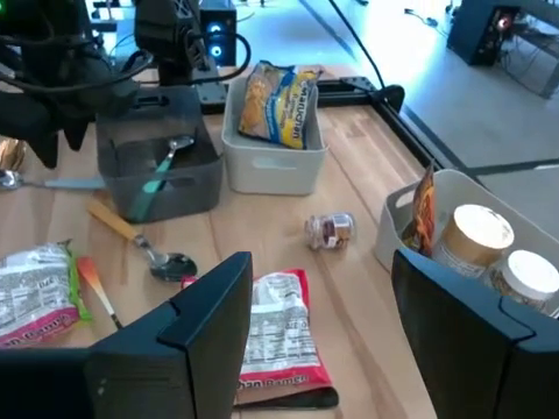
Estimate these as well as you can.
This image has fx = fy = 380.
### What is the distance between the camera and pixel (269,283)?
about 381 millimetres

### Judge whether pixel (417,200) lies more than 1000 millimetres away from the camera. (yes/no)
no

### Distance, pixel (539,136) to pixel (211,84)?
about 2551 millimetres

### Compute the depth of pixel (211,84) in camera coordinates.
about 701 millimetres

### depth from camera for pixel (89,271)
about 408 millimetres

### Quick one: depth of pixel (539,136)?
about 2430 millimetres

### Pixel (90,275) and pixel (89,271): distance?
about 6 millimetres

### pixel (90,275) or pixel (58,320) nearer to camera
pixel (58,320)

